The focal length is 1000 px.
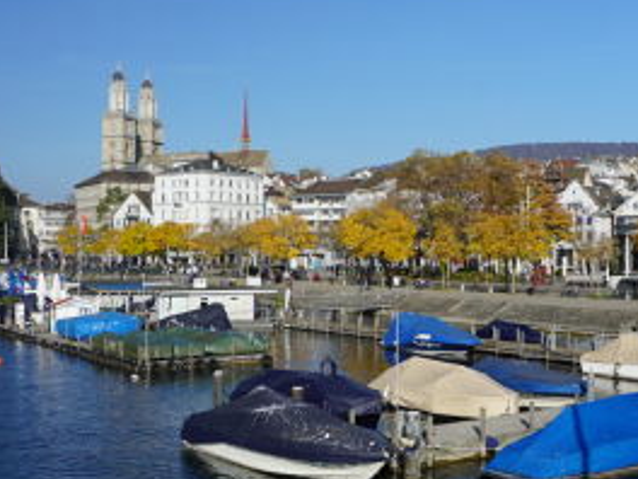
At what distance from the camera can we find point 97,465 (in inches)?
1514

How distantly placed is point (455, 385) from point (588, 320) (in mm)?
34150

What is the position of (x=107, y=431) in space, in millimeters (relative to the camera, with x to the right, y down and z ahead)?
(-9326, 8554, 45096)

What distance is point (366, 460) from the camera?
108ft

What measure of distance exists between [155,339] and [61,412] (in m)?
14.4

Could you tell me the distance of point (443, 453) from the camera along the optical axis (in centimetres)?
3607

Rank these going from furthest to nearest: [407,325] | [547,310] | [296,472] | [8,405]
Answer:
[547,310], [407,325], [8,405], [296,472]

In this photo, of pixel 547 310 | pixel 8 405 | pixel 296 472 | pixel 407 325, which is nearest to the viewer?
pixel 296 472

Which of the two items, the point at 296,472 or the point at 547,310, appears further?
the point at 547,310

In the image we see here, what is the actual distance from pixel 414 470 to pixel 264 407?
19.2ft

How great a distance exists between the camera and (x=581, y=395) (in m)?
43.9

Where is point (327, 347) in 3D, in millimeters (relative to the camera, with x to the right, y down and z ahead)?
(685, 8092, 75079)

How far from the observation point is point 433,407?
41129 mm

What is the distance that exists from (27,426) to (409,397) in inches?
694

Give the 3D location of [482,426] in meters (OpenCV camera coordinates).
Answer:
(6.08, 6.98, 36.73)

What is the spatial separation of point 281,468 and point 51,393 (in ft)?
81.9

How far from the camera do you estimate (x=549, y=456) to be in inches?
1296

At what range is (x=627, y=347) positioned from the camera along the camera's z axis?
50.6 metres

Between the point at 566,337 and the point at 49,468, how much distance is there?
39208 mm

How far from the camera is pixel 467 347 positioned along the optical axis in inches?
2539

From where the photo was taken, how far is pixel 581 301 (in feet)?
255

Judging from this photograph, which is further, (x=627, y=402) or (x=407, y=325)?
(x=407, y=325)

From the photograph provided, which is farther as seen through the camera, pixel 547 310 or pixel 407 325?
pixel 547 310
